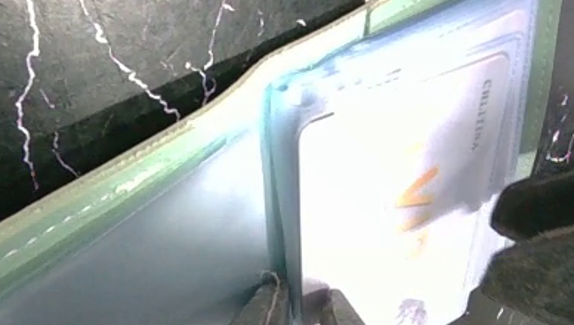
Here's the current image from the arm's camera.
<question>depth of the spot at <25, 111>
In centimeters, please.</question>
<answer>9.5 cm.</answer>
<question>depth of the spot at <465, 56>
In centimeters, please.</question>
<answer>14.2 cm.</answer>
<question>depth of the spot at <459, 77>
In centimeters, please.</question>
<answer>14.2 cm.</answer>
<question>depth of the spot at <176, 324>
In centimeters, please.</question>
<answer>12.8 cm.</answer>
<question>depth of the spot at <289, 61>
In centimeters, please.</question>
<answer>12.1 cm.</answer>
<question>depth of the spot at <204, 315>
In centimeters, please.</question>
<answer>13.2 cm.</answer>
